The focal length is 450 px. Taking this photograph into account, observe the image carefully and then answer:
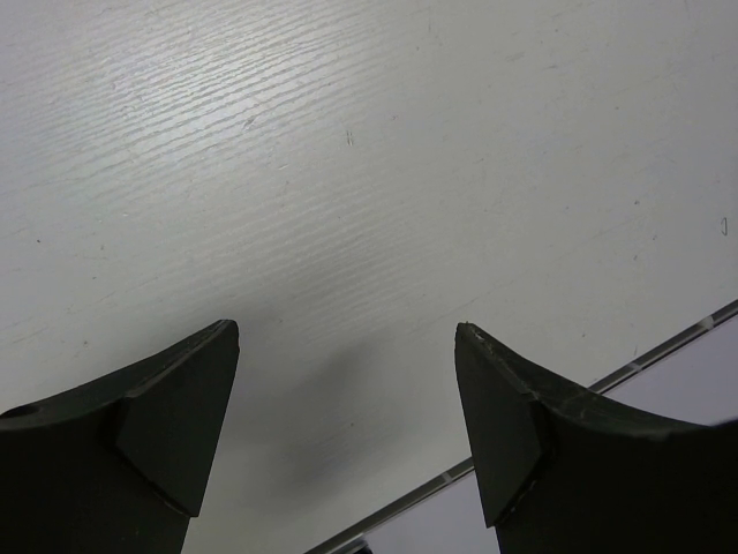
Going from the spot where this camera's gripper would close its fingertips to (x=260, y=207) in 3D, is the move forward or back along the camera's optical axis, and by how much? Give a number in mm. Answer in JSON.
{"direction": "forward", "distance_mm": 71}

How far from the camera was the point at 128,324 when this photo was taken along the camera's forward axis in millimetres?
213

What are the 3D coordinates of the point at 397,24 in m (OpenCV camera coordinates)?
(0.018, -0.127, 0.223)

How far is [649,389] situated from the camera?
0.308 metres

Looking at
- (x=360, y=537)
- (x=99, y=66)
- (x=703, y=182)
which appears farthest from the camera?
(x=703, y=182)

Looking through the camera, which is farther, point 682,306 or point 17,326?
point 682,306

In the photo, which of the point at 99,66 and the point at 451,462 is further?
the point at 451,462

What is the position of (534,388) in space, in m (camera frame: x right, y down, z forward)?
(0.034, 0.021, 0.089)

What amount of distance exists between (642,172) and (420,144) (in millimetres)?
150

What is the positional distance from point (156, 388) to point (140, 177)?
14.3 centimetres

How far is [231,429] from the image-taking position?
9.27 inches

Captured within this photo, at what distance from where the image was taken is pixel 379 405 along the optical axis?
25.7 centimetres

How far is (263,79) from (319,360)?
14.2cm

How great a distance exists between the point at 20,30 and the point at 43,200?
0.068 metres

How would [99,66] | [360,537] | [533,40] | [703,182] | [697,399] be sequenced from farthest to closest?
1. [697,399]
2. [703,182]
3. [360,537]
4. [533,40]
5. [99,66]

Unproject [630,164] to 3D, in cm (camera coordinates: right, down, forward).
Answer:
(16.5, -7.2, 27.5)

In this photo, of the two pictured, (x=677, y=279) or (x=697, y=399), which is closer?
(x=677, y=279)

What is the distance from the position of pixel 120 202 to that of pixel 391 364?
158 mm

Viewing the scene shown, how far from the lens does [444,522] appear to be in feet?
0.918

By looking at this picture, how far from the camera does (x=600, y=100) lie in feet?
0.858

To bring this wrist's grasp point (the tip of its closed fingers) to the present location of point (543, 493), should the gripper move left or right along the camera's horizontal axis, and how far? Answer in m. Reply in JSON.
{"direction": "right", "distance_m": 0.037}

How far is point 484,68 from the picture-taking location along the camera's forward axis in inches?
9.41

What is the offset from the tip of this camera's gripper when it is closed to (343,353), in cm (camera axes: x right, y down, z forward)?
(-0.4, 2.2, 9.5)

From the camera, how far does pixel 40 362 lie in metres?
0.206

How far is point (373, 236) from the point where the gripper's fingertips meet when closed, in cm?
9.8

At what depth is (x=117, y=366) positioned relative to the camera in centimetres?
21.5

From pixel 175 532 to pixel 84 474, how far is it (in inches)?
1.72
